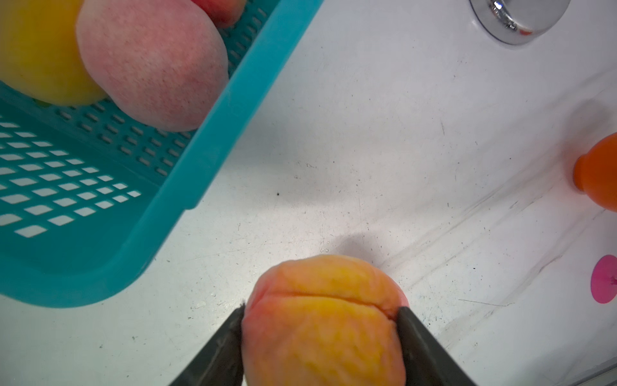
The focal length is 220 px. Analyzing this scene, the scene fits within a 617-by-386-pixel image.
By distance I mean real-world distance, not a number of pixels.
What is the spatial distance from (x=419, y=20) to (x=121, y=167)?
12.60 inches

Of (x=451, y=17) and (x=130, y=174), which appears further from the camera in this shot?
(x=451, y=17)

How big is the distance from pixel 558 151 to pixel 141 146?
1.632ft

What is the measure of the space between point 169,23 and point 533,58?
1.315 feet

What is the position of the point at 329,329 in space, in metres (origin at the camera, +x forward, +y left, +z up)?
(0.076, -0.004, -0.044)

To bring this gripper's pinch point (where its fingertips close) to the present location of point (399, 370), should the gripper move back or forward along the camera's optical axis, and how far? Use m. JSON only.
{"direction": "back", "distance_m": 0.021}

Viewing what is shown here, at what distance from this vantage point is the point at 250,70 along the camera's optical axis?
105 mm

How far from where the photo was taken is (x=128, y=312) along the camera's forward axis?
189mm

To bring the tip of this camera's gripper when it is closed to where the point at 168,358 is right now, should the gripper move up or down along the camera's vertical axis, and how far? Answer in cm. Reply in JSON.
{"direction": "down", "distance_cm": 9.1}

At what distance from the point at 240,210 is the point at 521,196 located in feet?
1.164

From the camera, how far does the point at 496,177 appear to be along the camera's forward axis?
0.911 ft

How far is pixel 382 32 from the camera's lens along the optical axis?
0.228 m

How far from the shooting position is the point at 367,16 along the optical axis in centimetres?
22.3

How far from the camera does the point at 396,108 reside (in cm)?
23.8

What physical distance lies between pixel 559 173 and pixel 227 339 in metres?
0.443

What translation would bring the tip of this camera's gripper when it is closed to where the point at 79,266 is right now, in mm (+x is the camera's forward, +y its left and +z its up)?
(3, 109, 20)

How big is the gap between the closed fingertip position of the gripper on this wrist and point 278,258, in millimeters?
129

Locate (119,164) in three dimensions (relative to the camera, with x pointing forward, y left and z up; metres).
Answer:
(0.179, 0.165, 0.023)

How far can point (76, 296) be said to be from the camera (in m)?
0.093

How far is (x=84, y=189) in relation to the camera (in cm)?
14.3

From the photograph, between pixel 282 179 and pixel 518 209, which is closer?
pixel 282 179

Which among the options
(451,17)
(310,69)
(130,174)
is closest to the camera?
(130,174)

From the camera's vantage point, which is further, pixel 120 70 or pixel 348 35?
pixel 348 35

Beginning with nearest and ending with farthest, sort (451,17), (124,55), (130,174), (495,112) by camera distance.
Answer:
(124,55), (130,174), (451,17), (495,112)

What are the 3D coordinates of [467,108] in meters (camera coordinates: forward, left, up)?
(0.260, -0.178, 0.096)

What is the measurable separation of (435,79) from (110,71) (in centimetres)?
28.3

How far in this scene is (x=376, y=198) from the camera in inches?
9.41
